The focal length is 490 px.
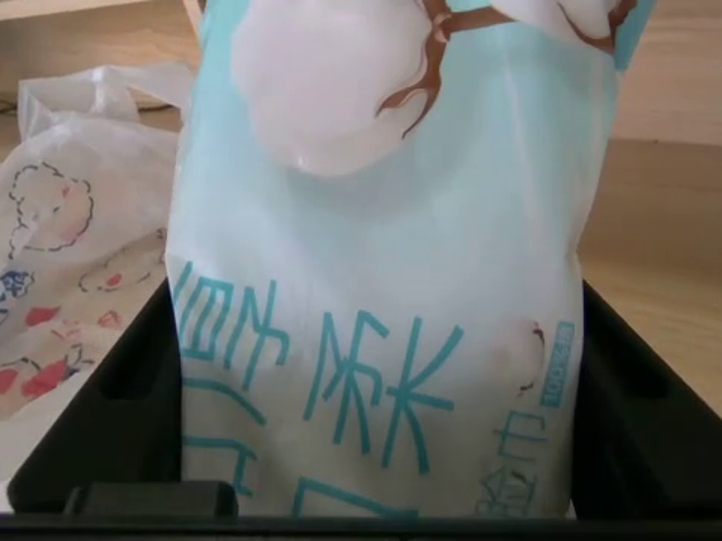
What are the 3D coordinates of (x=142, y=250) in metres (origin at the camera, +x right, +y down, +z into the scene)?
(-0.157, -0.014, 0.342)

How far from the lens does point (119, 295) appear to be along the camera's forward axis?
0.311m

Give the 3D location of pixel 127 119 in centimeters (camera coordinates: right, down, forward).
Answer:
(-17.2, -11.1, 34.9)

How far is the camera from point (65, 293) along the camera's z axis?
320mm

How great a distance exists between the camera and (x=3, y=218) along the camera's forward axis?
1.054ft

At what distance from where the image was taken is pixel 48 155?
33.9 centimetres

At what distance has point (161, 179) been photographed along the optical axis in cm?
35.8

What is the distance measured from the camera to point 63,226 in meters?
0.336

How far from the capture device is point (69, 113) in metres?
0.336

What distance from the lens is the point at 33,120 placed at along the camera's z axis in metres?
0.338

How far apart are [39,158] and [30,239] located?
2.38 inches

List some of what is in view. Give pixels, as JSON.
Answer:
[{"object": "wooden counter", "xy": [710, 211]}]
